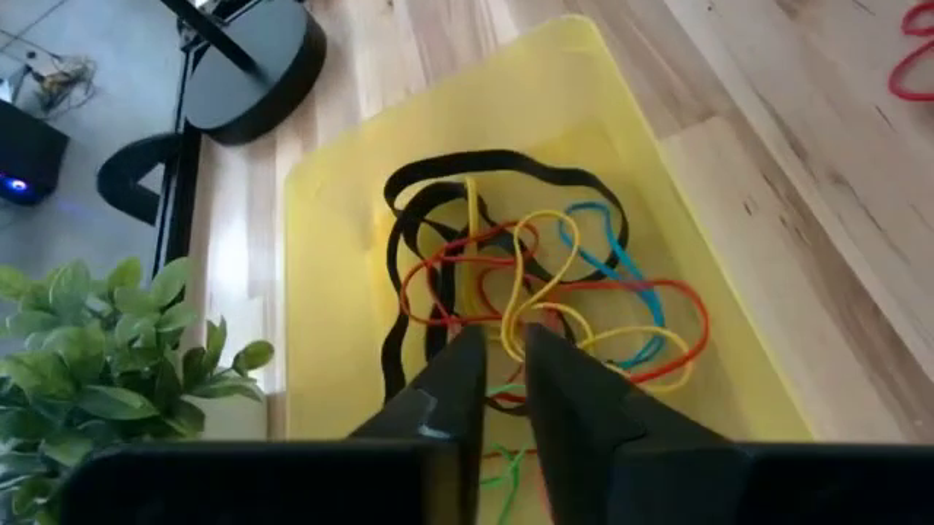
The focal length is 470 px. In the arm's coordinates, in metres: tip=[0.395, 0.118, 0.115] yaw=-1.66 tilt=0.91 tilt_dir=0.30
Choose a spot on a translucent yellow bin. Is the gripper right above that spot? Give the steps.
Translucent yellow bin: pixel (543, 102)
Spot straight below the gripper: (619, 422)
Offset right in the image: about -0.011 m
Offset up in the image: about 0.164 m
Image right, in the arm's axes = (cos(yaw), sin(yaw)) = (cos(-1.66), sin(-1.66)) = (-0.089, -0.996)
Image up, in the arm's axes = (-sin(yaw), cos(yaw)) = (0.996, -0.089)
Move = offset right * image right + offset up * image up = -0.011 * (-0.089, -0.996) + 0.164 * (0.996, -0.089) = (0.164, -0.004) m
Target = tip + move = (0.395, 0.118) + (0.164, -0.004) = (0.559, 0.114) m
Distance to move = sqrt(0.164^2 + (-0.004)^2) = 0.164 m
Lined up (within 0.02 m)? 0.164 >= 0.02, so no
